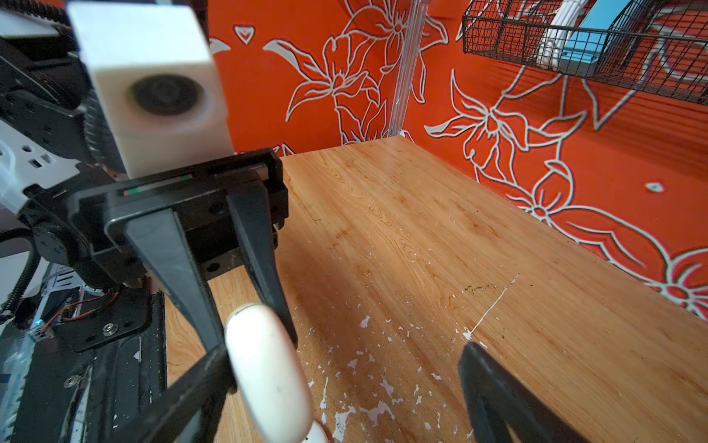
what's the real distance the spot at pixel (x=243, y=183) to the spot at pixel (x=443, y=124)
Approx. 74.6 centimetres.
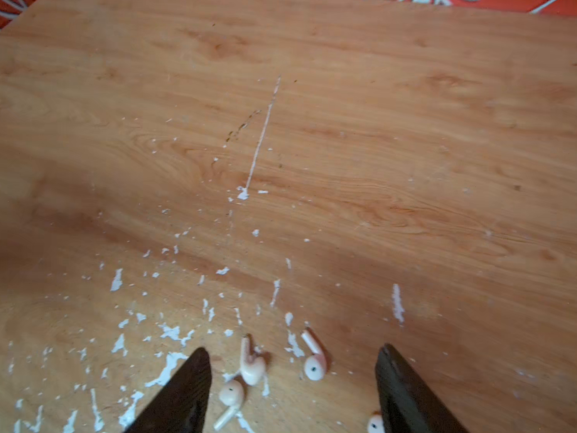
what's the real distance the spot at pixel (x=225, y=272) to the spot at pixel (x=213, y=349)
Approx. 6.0 centimetres.
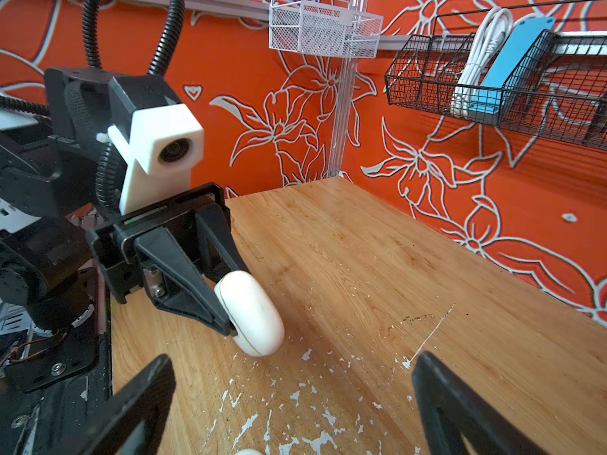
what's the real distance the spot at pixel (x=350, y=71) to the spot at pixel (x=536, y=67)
Approx. 49.6 centimetres.
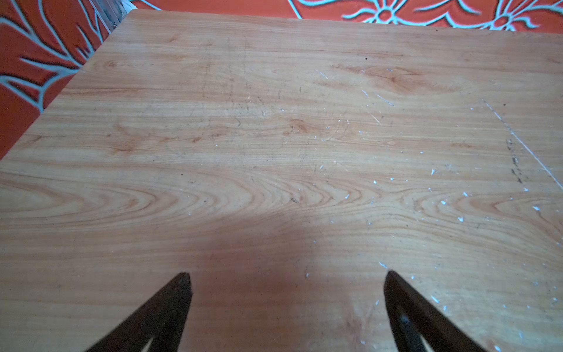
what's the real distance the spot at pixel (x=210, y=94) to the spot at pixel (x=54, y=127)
Approx. 16.7 centimetres.
